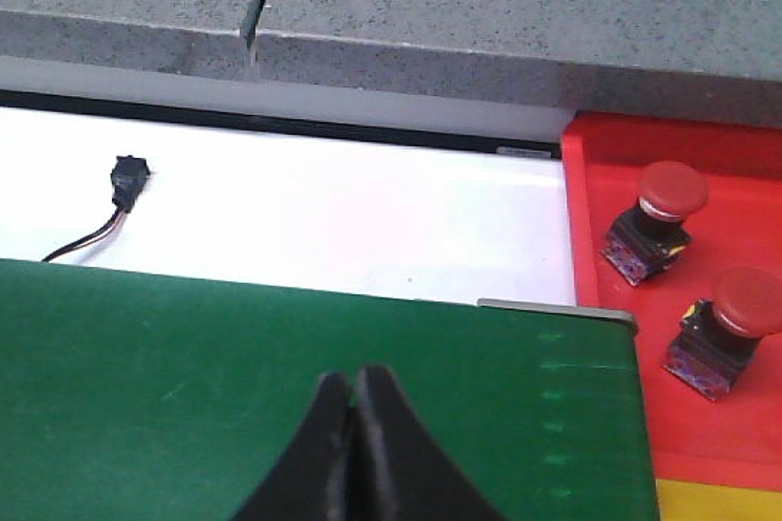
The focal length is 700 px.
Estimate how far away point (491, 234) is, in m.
0.470
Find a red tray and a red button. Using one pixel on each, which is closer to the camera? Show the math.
Red tray: pixel (749, 439), depth ≈ 38.4 cm
Red button: pixel (752, 303), depth ≈ 34.8 cm
Comparison: 34.8 < 38.4
Closer to the camera: red button
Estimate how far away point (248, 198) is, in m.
0.487
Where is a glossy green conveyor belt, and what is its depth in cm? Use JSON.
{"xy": [89, 415], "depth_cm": 31.8}
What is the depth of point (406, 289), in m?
0.443
